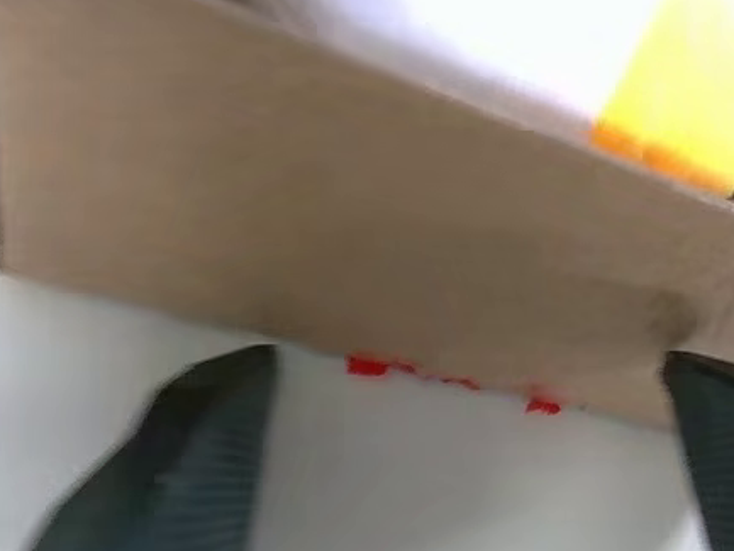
**Question:** the depth at the spot at (x=533, y=295)? Use cm.
**Answer:** 8.1 cm

**Question:** Depth estimate for the spot at (x=61, y=426), please. Use cm.
**Answer:** 8.4 cm

**Question:** Could you estimate how far the spot at (x=311, y=217) is from the camera? Use cm.
**Answer:** 6.7 cm

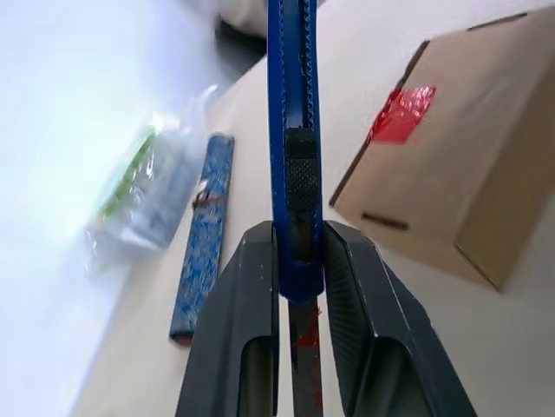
**Question:** the depth at the spot at (x=88, y=223)? Use cm.
**Answer:** 59.1 cm

**Question:** Depth estimate for the spot at (x=316, y=403), please. Use cm.
**Answer:** 10.1 cm

**Question:** Could you estimate how far the spot at (x=431, y=332) is from the camera? Use cm.
**Answer:** 6.1 cm

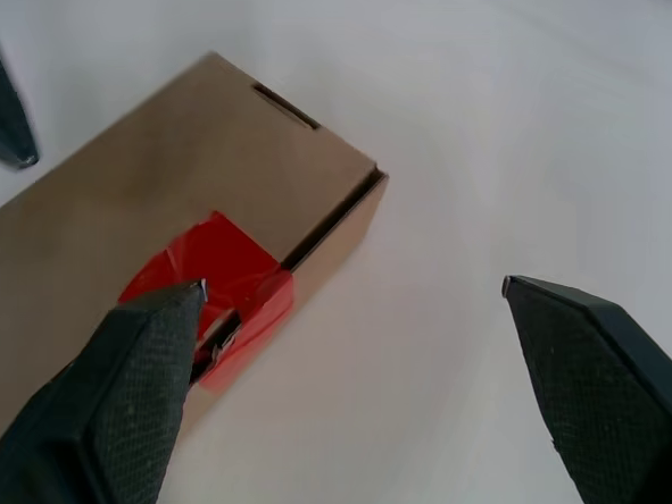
**Question:** the depth at the spot at (x=230, y=297)? Use cm.
**Answer:** 14.1 cm

**Question:** Depth estimate for the spot at (x=637, y=332), please. Use cm.
**Answer:** 6.8 cm

**Question:** Could you estimate how far the spot at (x=334, y=235) is from the camera? Use cm.
**Answer:** 16.3 cm

